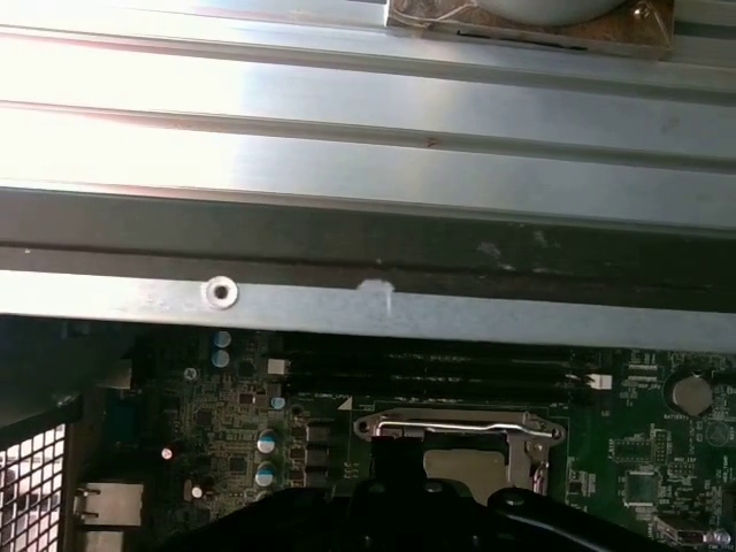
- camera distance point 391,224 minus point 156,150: -17cm
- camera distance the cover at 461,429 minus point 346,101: -3cm
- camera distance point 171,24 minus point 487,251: 17cm
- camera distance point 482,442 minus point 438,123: -3cm
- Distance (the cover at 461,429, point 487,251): 17cm
